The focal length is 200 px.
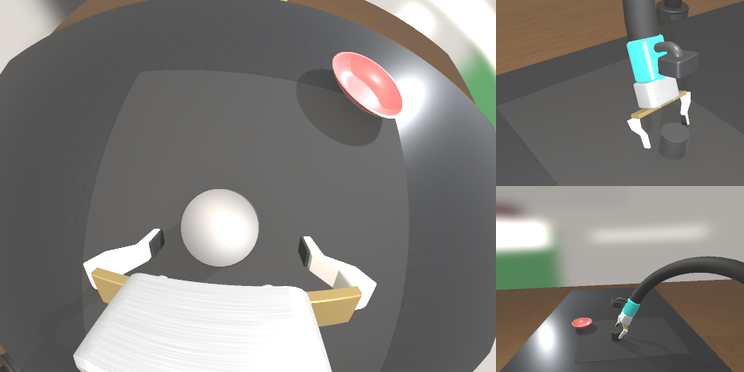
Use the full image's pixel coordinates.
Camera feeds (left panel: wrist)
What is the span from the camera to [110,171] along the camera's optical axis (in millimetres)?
146

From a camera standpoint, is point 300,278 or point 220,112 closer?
point 300,278

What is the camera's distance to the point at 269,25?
0.210m

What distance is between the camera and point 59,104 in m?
0.163

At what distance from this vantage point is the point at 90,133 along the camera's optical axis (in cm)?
15.5

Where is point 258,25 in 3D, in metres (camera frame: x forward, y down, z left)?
(0.208, -0.222, -0.014)

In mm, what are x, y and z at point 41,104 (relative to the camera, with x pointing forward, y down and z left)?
(163, -127, 321)

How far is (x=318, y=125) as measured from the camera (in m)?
0.168

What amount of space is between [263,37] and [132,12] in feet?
0.904

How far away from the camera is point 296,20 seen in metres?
0.220

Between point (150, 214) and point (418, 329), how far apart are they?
12.20 inches

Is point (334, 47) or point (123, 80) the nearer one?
point (123, 80)

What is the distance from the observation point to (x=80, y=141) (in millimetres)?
152

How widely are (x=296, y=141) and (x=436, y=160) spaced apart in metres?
0.211

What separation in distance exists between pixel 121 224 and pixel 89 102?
0.515ft

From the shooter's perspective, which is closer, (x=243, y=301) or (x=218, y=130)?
(x=243, y=301)

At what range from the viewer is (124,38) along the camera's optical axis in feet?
0.643
